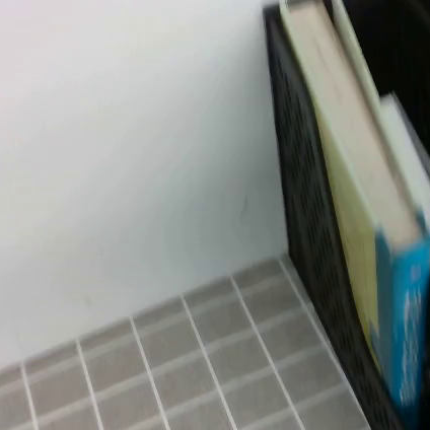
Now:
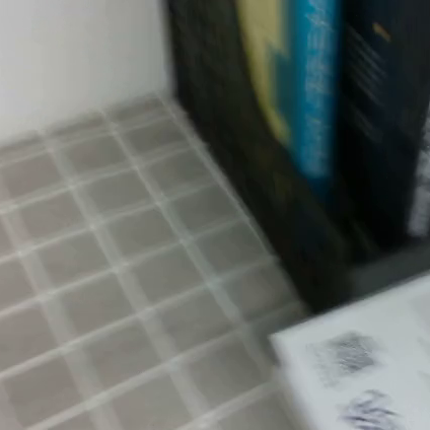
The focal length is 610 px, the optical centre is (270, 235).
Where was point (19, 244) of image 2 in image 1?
[165, 412]
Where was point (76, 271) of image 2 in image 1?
out of view
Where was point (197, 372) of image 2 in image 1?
out of view
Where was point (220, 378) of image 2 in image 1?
out of view
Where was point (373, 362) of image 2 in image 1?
out of view
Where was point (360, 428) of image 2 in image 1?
out of view
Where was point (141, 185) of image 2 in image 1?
[260, 351]
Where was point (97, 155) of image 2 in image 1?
[226, 321]
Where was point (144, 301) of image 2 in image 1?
out of view
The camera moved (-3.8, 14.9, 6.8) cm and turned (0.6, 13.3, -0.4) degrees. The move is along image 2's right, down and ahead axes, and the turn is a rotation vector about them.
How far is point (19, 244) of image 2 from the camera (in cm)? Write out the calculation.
Match in image 1: (165, 412)
Lens distortion: small
Without the rotation = (165, 412) rotated by (-0.6, -13.3, 0.4) degrees = (8, 431)
Shift in y = 431 − 244 = 187 px
Pixels from centre = 431 − 235 = 196 px
Depth = (focal length × move down − pixels from centre × move ahead) / shift = (610 × 14.9 − 196 × 6.8) / 187 = (9089 − 1332.8) / 187 = 7756.2 / 187 = 41.5 cm
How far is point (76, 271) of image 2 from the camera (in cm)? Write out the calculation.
Match in image 1: out of view, so can't triangulate
Estimated depth ≈ 41.2 cm
